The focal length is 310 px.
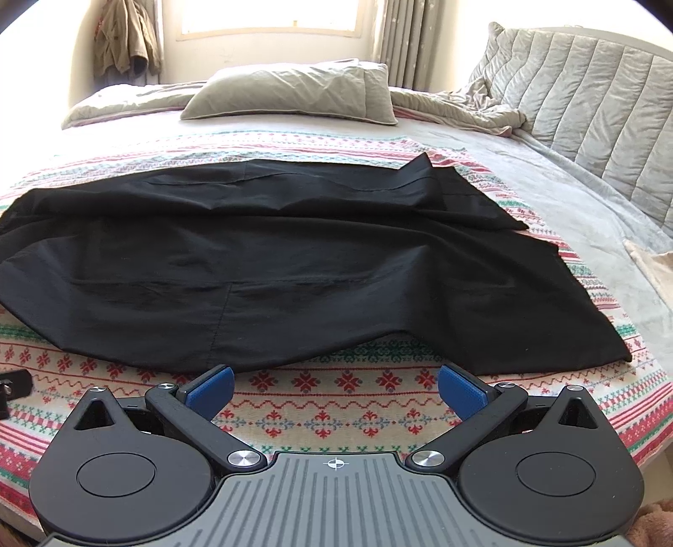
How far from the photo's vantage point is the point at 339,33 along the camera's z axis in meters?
1.82

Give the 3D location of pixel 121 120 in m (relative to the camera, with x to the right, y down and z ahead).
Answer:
(-0.812, -0.636, 0.830)

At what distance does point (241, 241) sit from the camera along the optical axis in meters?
0.29

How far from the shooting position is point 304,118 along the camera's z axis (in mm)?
774

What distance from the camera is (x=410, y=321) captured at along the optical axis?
0.22m

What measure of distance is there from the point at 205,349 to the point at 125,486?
0.541 feet

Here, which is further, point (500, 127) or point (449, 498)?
point (500, 127)

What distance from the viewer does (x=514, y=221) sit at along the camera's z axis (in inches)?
16.07

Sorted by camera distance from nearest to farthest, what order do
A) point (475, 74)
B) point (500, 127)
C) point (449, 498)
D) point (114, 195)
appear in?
point (449, 498) < point (114, 195) < point (500, 127) < point (475, 74)

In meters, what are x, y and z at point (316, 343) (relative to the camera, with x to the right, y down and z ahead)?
(-0.015, 0.035, 0.208)

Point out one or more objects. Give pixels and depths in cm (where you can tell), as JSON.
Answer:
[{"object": "jacket", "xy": [125, 38]}, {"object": "padded headboard", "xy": [589, 97]}, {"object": "grey pillow", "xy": [294, 90], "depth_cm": 77.4}, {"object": "rumpled grey quilt", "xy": [458, 107], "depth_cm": 100.5}, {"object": "black pants", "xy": [294, 269], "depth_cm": 27.2}, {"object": "bright window", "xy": [269, 15]}]

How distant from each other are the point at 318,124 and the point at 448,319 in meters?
0.69

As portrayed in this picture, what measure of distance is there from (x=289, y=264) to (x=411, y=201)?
0.18 m

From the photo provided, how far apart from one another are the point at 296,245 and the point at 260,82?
30.35 inches

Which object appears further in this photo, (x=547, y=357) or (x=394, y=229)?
(x=394, y=229)

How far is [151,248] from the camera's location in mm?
268

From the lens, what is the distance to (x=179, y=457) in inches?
2.05

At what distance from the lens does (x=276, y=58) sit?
6.156ft
